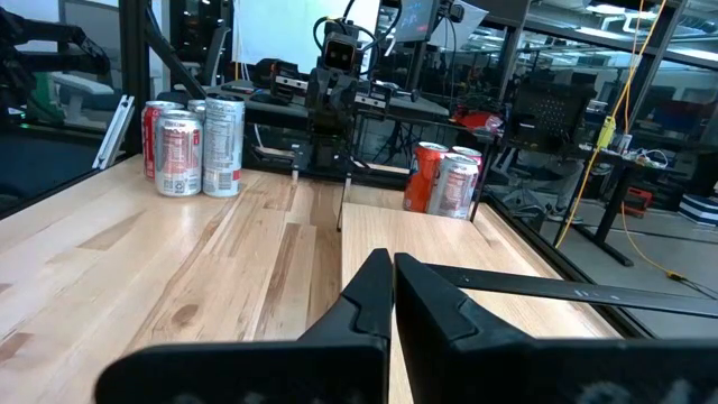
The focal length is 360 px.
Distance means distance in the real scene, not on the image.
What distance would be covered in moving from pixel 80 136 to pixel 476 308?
854mm

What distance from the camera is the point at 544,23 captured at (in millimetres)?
3597

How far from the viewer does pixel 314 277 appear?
1.397ft

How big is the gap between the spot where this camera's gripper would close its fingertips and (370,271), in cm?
2.3

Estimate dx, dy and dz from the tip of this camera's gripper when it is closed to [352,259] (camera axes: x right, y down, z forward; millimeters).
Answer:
(-25, 42, 280)

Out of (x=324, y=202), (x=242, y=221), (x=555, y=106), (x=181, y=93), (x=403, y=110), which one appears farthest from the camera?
(x=555, y=106)

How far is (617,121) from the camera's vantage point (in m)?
2.741

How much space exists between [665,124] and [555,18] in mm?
1762

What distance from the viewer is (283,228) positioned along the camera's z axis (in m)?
0.527

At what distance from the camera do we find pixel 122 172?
0.608m

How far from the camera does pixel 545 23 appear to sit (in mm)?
3600

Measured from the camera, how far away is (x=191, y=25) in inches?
128.54

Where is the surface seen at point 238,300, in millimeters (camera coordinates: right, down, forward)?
(-129, 98, 365)

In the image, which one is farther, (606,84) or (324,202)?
(606,84)

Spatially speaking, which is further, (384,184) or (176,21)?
(176,21)

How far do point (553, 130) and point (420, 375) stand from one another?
8.435 ft

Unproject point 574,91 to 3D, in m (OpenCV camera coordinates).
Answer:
(1.264, -0.676, 2.195)

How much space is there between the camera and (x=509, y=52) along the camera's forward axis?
11.260ft

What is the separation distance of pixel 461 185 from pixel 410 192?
10.3 cm

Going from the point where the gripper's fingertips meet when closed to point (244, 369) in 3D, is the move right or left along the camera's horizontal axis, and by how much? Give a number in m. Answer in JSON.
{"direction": "left", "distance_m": 0.022}

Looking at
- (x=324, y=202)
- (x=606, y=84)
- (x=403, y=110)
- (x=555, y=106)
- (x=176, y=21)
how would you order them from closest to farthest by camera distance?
1. (x=324, y=202)
2. (x=403, y=110)
3. (x=555, y=106)
4. (x=176, y=21)
5. (x=606, y=84)

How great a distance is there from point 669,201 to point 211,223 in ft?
18.081

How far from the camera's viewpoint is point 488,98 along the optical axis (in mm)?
3171

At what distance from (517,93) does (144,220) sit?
7.434 ft

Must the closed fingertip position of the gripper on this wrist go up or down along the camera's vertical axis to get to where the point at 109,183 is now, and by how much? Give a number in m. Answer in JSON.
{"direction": "up", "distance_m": 0.049}

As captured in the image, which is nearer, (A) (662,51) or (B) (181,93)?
(B) (181,93)

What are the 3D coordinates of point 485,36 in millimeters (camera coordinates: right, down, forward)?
(1130, -1586, 3453)
